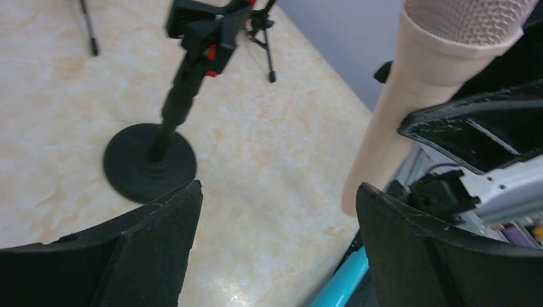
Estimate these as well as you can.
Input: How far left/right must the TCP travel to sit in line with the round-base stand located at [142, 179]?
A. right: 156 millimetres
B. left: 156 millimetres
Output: B
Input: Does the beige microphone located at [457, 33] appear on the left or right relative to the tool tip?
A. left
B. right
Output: B
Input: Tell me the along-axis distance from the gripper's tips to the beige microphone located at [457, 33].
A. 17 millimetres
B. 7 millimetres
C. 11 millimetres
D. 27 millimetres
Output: D
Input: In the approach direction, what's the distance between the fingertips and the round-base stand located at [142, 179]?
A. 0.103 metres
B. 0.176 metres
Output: A
